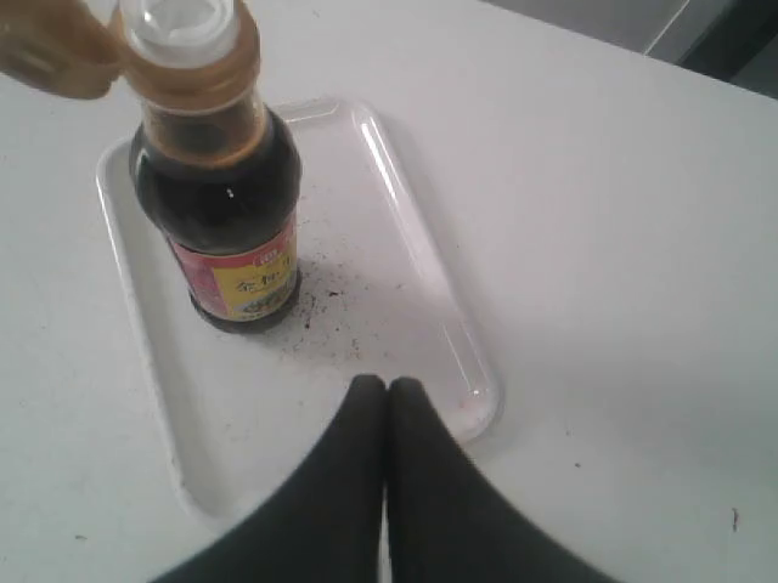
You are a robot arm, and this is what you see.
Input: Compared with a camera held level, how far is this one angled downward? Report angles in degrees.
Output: 68
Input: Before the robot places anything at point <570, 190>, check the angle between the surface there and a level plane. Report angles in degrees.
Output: 0
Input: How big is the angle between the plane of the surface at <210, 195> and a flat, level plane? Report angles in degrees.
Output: 71
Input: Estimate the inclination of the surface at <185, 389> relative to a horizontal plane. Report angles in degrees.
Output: 3
